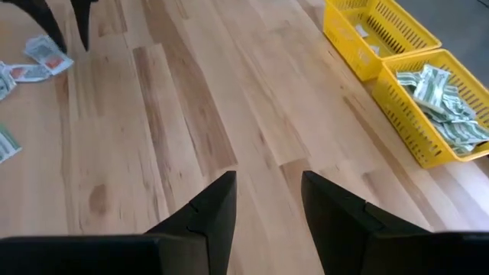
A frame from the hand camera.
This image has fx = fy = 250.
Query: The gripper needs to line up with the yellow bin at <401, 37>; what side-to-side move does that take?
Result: Right by 231 mm.
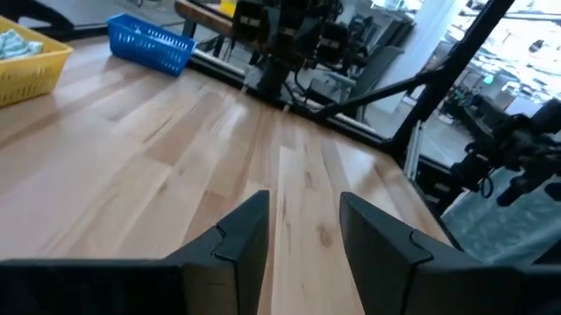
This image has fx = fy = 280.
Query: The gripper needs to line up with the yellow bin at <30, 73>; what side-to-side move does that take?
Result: Left by 278 mm.
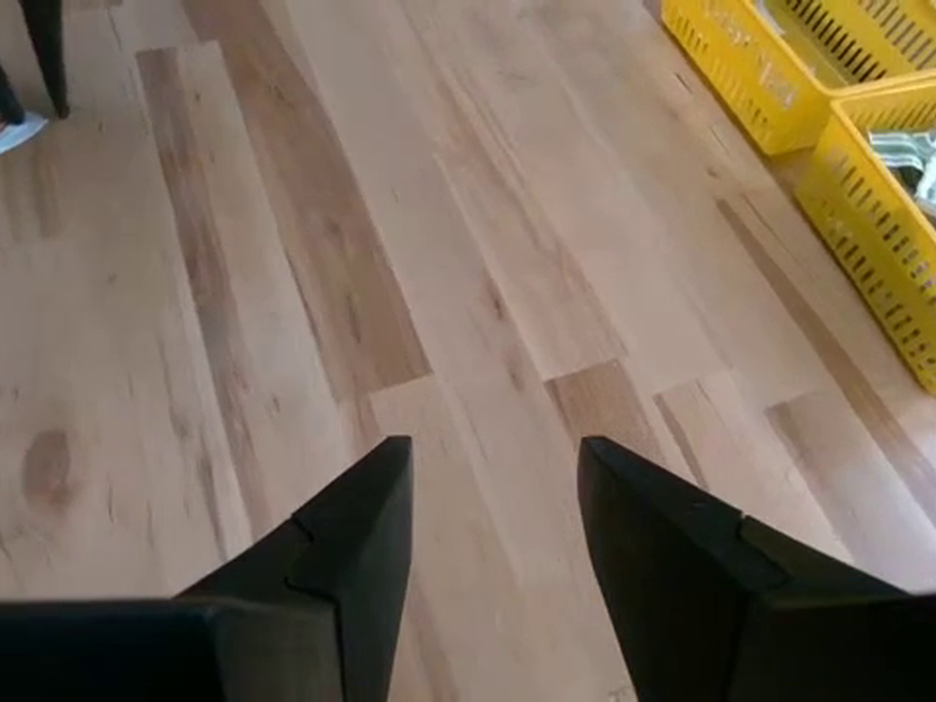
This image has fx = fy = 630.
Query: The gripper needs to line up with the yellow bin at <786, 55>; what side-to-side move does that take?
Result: Right by 156 mm.
